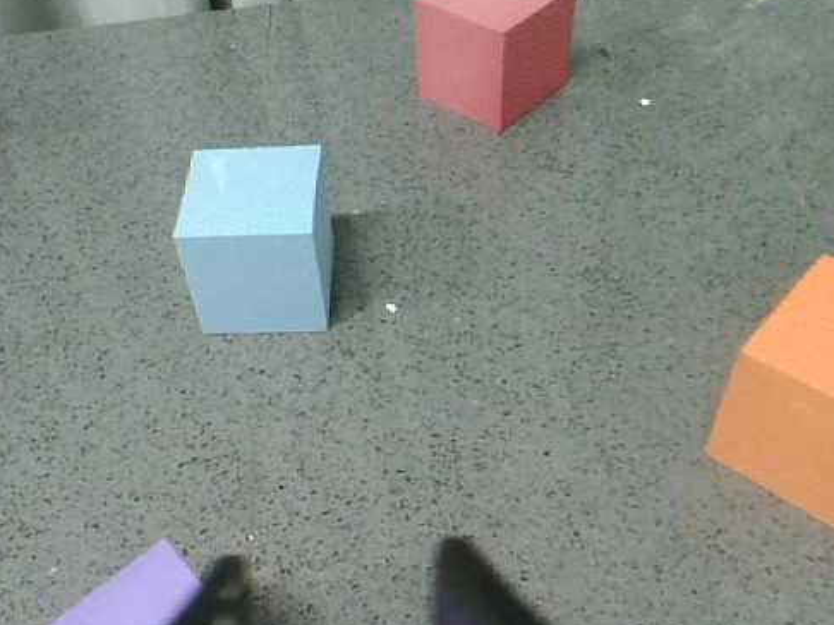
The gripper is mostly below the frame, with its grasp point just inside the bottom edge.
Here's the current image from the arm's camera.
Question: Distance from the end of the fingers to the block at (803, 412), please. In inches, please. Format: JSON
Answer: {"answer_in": 8.9}

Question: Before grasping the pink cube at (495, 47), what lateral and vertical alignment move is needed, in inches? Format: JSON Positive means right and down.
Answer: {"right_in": 3.0, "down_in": -3.1}

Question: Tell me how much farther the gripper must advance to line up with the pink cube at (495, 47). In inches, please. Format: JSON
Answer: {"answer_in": 14.7}

